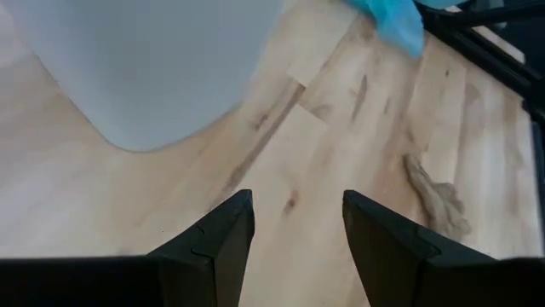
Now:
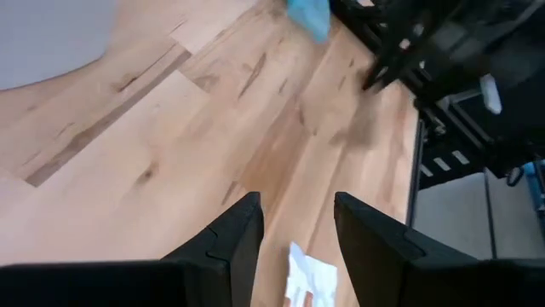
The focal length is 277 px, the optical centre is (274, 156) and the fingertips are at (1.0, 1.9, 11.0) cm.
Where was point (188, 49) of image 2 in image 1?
[302, 83]
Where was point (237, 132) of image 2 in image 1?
[356, 156]
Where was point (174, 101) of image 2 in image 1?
[300, 133]
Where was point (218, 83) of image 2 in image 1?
[331, 111]
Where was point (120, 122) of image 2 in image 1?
[262, 156]
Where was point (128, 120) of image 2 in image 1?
[267, 154]
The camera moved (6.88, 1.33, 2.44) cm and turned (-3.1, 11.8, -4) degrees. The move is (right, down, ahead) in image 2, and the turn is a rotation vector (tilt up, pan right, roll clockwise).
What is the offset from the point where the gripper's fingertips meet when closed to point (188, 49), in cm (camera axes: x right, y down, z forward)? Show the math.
In image 1: (302, 83)
Lens distortion: small
With the camera's turn undone = (302, 83) rotated by (3.1, -11.8, 4) degrees = (250, 67)
Parallax in x = 250 - 188 = 62 px
Pixels from centre = 250 - 274 = -24 px
Depth = (focal length * move right - pixels from centre * move ahead) / parallax = (277 * 6.88 - (-24) * 2.44) / 62 = (1905.76 - (-58.56)) / 62 = 1964.32 / 62 = 31.7 cm
Right of the camera = (x - centre x) * depth / focal length = (188 - 274) * 31.7 / 277 = -9.8 cm
Down from the camera = (y - centre y) * depth / focal length = (49 - 156) * 31.7 / 277 = -12.2 cm
Offset = (right, down, depth) - fingertips = (-9.8, -12.2, 31.7) - (1.0, 1.9, 11.0) = (-10.8, -14.1, 20.7) cm
Would the fingertips close on that exact spot? no
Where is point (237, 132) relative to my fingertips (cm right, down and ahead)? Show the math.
In image 1: (356, 156)
Lens distortion: small
With the camera's turn undone = (356, 156) rotated by (3.1, -11.8, 4) degrees = (297, 145)
Parallax in x = 297 - 237 = 60 px
Pixels from centre = 297 - 274 = 23 px
Depth = (focal length * move right - pixels from centre * move ahead) / parallax = (277 * 6.88 - 23 * 2.44) / 60 = (1905.76 - 56.12) / 60 = 1849.64 / 60 = 30.8 cm
Right of the camera = (x - centre x) * depth / focal length = (237 - 274) * 30.8 / 277 = -4.1 cm
Down from the camera = (y - centre y) * depth / focal length = (132 - 156) * 30.8 / 277 = -2.7 cm
Offset = (right, down, depth) - fingertips = (-4.1, -2.7, 30.8) - (1.0, 1.9, 11.0) = (-5.1, -4.6, 19.8) cm
Would the fingertips close on that exact spot? no
